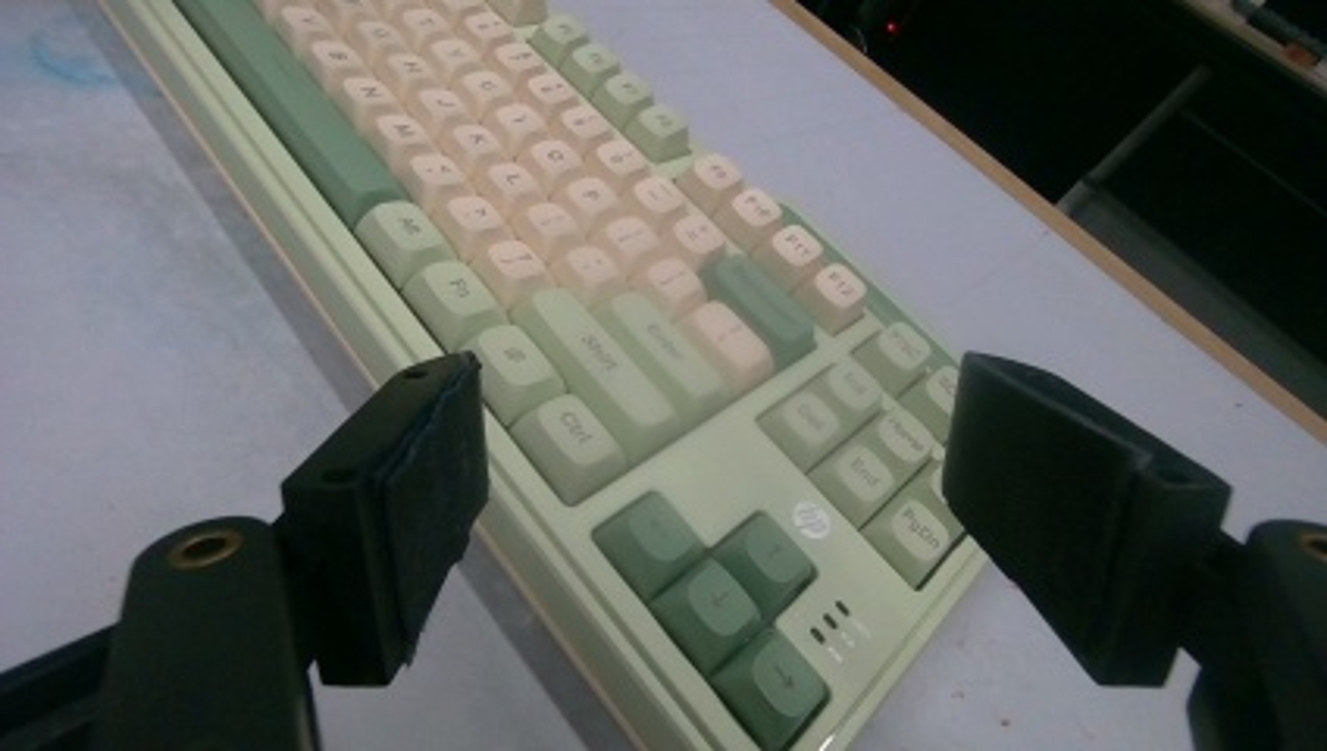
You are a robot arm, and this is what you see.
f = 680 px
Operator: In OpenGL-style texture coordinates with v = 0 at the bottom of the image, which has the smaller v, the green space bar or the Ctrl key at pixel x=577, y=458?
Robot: the Ctrl key
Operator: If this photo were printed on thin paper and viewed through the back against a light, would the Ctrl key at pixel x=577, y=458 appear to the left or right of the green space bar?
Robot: left
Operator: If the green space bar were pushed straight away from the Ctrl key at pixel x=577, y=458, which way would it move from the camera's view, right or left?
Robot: left
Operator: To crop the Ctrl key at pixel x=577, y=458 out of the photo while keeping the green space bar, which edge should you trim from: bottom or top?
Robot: bottom
